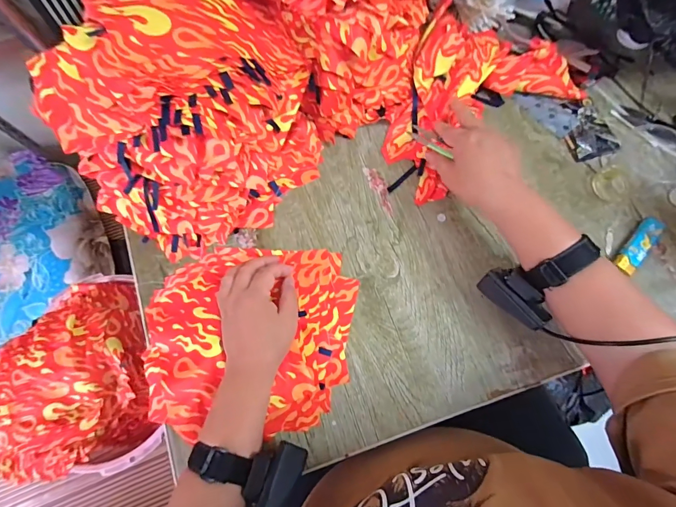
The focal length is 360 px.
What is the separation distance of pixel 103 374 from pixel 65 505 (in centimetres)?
37.1

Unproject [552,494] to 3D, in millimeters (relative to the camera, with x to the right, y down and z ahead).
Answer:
(138, 156, 233)

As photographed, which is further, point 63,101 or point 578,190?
point 578,190

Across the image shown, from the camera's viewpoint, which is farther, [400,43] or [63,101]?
[400,43]

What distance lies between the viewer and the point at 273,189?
0.46 meters

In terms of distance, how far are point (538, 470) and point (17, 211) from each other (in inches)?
38.82

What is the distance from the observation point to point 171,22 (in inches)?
12.85

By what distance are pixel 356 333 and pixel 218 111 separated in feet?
0.88

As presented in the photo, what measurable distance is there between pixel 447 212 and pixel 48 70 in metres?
0.43

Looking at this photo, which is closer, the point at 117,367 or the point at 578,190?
the point at 578,190

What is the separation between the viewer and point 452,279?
42.3 cm

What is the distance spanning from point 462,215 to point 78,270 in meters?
0.74

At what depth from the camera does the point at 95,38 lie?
307 mm

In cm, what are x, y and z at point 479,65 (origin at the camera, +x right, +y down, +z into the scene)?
(17.8, -23.6, 45.3)

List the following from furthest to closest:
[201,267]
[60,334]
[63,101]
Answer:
[60,334]
[201,267]
[63,101]

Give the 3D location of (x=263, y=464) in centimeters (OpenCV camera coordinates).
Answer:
(-6.9, 19.3, 33.1)

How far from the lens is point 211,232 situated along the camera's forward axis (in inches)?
17.25

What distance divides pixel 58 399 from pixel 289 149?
516 millimetres

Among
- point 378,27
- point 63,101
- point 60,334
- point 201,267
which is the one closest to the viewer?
point 63,101

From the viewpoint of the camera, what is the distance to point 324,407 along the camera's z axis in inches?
15.37

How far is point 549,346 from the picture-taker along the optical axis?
39.7 cm

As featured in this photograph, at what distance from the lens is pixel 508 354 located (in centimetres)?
39.7

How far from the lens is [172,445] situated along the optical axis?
0.39m
